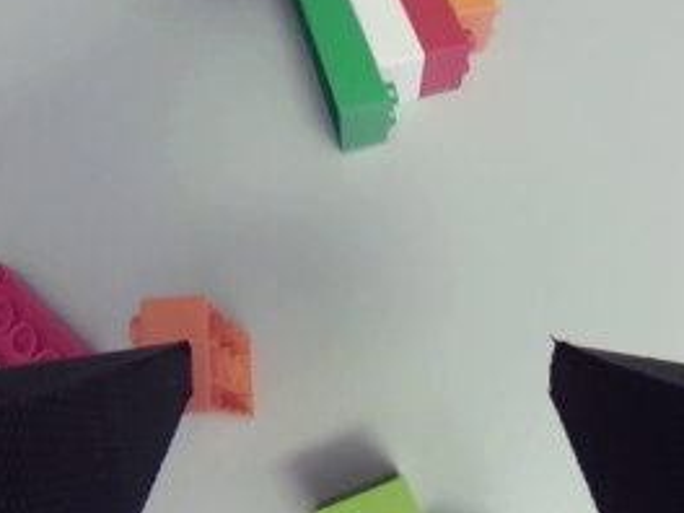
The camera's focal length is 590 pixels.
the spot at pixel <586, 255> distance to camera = 22 cm
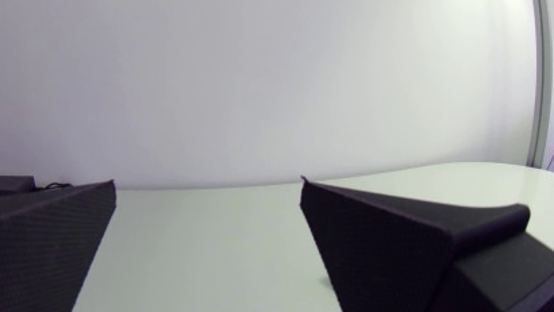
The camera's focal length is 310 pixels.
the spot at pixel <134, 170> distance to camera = 77 cm
